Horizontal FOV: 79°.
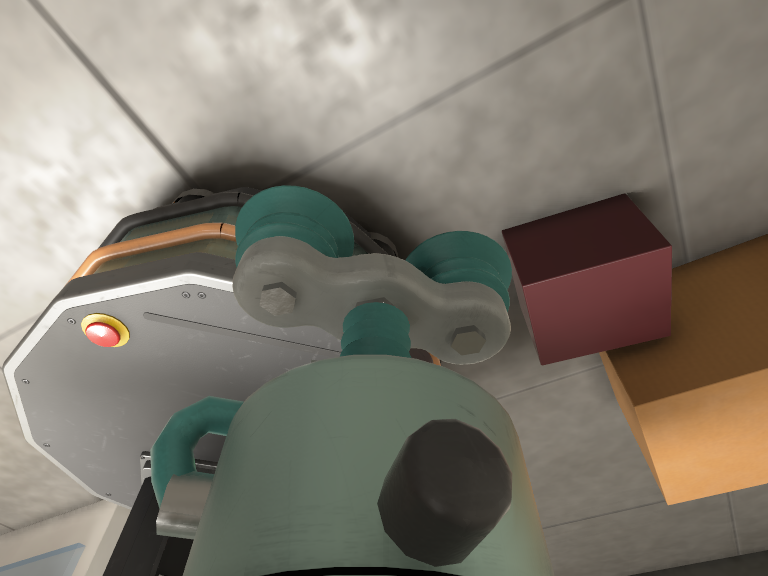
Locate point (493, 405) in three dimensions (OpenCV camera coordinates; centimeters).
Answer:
(1.7, 1.8, 7.1)

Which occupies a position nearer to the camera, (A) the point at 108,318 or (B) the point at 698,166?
(A) the point at 108,318

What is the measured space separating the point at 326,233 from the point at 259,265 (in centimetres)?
2.2

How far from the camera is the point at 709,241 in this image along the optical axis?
71.5cm

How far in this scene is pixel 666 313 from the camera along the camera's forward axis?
62.1 cm

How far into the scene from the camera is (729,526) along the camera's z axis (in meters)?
1.288

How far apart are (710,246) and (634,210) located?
19.7 centimetres

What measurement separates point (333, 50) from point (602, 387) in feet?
2.588

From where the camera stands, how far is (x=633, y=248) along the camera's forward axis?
574mm

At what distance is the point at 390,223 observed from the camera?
69.8 cm

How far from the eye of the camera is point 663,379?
0.624 metres

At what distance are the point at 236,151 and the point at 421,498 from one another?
0.654m

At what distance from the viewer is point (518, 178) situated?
25.66 inches

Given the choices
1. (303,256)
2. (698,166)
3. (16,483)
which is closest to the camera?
(303,256)

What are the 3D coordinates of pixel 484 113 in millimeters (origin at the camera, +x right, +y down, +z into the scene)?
(130, -225, 597)

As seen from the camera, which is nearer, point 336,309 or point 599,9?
point 336,309

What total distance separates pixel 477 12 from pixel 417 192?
23.2 cm

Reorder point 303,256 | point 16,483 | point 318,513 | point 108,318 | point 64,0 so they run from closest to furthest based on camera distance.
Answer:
point 318,513 → point 303,256 → point 108,318 → point 64,0 → point 16,483

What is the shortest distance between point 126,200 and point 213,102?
0.691 ft

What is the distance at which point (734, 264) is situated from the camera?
69.5 cm

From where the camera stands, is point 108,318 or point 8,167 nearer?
point 108,318

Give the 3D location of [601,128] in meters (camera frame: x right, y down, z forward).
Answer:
(0.286, -0.210, 0.608)

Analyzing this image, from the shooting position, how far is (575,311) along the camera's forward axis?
2.031 ft
